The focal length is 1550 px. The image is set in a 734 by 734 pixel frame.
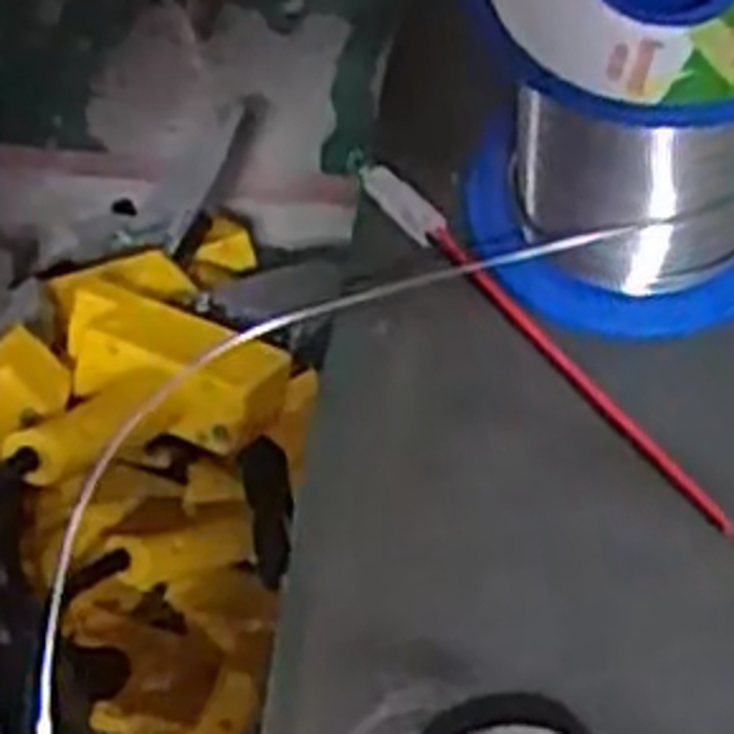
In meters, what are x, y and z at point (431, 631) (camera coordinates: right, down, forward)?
(0.011, 0.044, 0.262)

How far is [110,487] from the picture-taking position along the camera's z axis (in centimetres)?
99.6

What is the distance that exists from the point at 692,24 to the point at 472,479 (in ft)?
0.290

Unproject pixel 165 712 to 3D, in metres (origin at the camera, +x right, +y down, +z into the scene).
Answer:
(-0.124, 0.215, 0.999)

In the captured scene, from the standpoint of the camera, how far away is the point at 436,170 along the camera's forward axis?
1.011ft

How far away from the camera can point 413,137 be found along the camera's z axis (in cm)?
30.6

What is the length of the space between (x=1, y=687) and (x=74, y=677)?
0.048 meters

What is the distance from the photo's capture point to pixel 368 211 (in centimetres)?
30.8

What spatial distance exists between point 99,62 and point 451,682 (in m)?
1.140

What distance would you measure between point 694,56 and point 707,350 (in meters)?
0.063

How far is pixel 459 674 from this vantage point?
258mm

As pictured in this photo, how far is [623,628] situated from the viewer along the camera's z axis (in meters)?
0.262

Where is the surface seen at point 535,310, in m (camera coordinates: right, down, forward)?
(0.031, -0.011, 0.286)

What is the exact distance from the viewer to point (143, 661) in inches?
40.27

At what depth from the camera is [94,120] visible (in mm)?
1353

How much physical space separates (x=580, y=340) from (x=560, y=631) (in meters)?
0.056

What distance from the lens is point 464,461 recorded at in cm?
27.8
